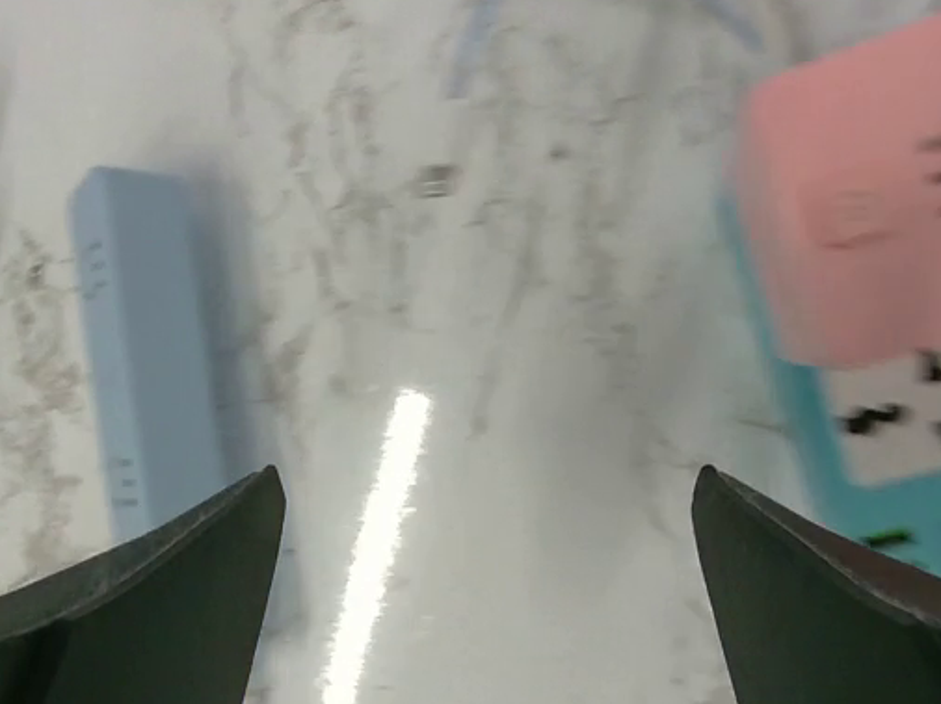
Prompt: Scanning the photo from left to right, which object comes up first: the light blue socket strip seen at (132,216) or the pink plug block seen at (917,164)?
Response: the light blue socket strip

Prompt: If someone pokes the right side of the light blue socket strip from the camera's perspective, does it slide farther or closer with respect to the pink plug block seen at (917,164)?
Response: farther

Prompt: Suppose the pink plug block seen at (917,164) and the light blue socket strip were aligned directly in front of the lens, one behind the other. Which would hide the other, the light blue socket strip or the pink plug block seen at (917,164)?
Response: the pink plug block

